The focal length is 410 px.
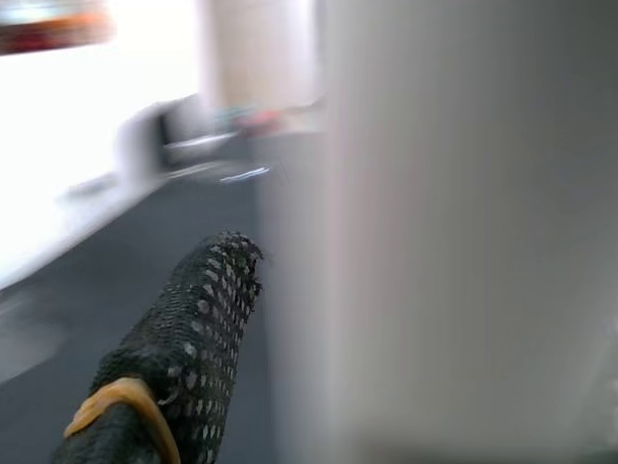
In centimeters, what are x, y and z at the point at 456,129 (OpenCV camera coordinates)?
(2.0, -1.4, 5.4)

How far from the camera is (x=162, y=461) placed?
0.199 feet

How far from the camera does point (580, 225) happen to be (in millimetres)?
51

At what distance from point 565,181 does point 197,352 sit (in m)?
0.056

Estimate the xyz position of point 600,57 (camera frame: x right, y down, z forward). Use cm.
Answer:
(3.3, -2.0, 4.5)

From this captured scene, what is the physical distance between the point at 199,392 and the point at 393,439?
0.031 m

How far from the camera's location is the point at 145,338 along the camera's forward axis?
6.3 centimetres

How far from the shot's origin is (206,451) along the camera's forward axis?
65 millimetres

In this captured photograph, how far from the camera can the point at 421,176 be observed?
53 mm

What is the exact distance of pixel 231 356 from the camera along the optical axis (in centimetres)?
7.0

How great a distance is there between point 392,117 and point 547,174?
31 mm

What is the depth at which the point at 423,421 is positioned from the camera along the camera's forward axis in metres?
0.061

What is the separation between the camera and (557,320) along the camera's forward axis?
0.055 m

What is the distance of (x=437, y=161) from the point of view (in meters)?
0.051

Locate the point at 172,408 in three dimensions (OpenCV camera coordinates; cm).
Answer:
(-2.1, 2.7, 6.2)

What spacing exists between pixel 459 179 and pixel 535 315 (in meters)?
0.022

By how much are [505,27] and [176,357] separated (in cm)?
6.2
